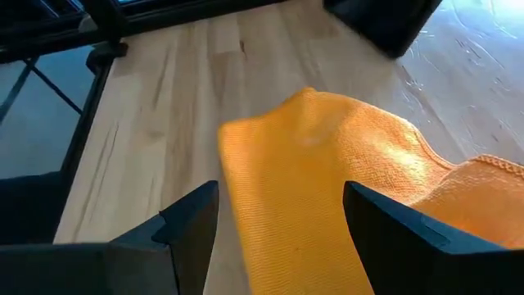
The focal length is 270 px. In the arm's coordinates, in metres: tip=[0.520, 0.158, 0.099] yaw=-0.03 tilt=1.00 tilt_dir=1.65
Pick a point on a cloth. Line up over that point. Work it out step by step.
Cloth: pixel (326, 140)
Spot straight below the gripper: (302, 257)
Gap right in the image: about 0.029 m
Gap up in the image: about 0.091 m
Image right, in the arm's axes = (cos(yaw), sin(yaw)) = (cos(-0.03), sin(-0.03)) = (1.000, -0.030)
Image up, in the arm's axes = (-sin(yaw), cos(yaw)) = (0.030, 1.000)
Move = gap right * image right + gap up * image up = 0.029 * (1.000, -0.030) + 0.091 * (0.030, 1.000) = (0.032, 0.090) m
Target = tip + move = (0.520, 0.158) + (0.032, 0.090) = (0.552, 0.248) m
Distance to move = sqrt(0.032^2 + 0.090^2) = 0.096 m
Lined up before the move (within 0.02 m)? 0.096 >= 0.02, so no
